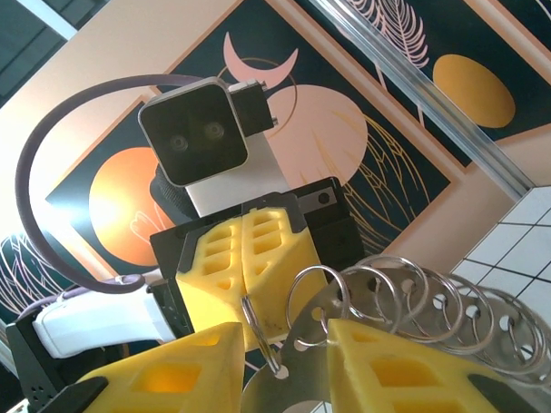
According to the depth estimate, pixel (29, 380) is 387 mm from the camera.
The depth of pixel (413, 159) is 781 mm.
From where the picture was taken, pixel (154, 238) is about 179 mm away.
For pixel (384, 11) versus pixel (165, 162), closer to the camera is pixel (165, 162).
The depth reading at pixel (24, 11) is 2729 mm.
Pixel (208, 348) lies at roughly 75 mm from the camera.
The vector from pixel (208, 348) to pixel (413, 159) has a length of 785 mm.
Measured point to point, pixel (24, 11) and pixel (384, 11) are 3152 mm apart.
